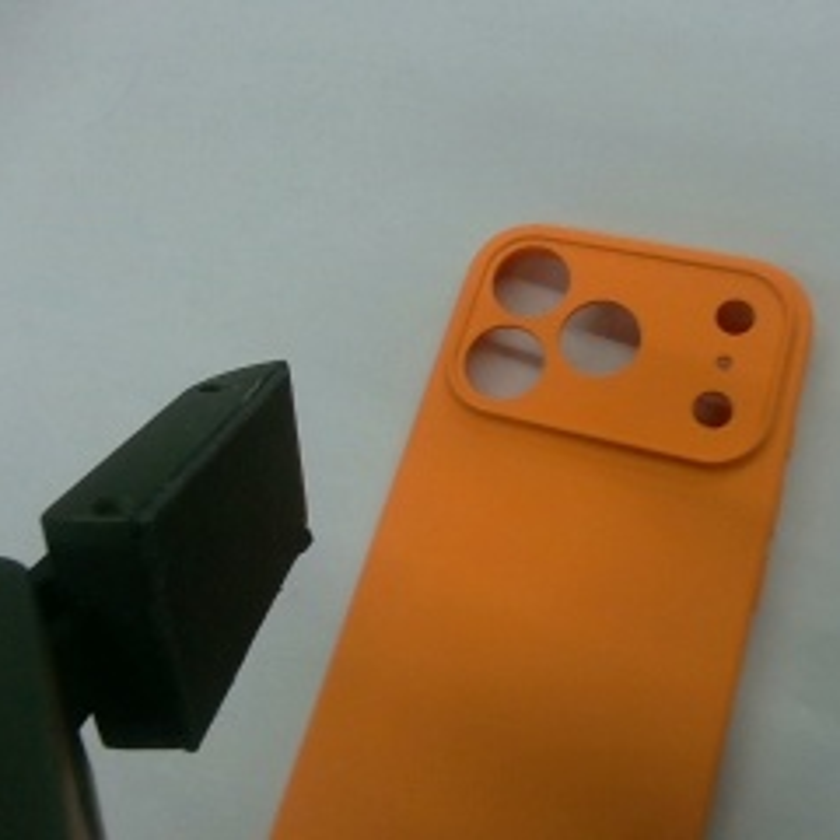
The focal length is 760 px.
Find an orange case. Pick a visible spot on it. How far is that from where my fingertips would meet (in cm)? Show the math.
Where the fingertips would meet: at (594, 463), depth: about 11.2 cm
Orange case: at (523, 712), depth: about 13.9 cm
Forward = object depth - fingertip depth = 13.9 - 11.2 = 2.7 cm
Right of the fingertips: about -1.1 cm
Down from the fingertips: about 4.7 cm
Total distance = sqrt(forward^2 + right^2 + down^2) = sqrt(2.7^2 + (-1.1)^2 + 4.7^2) = 5.5 cm
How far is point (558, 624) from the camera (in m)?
0.142
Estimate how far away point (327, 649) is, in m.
0.159
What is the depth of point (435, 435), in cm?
15.9
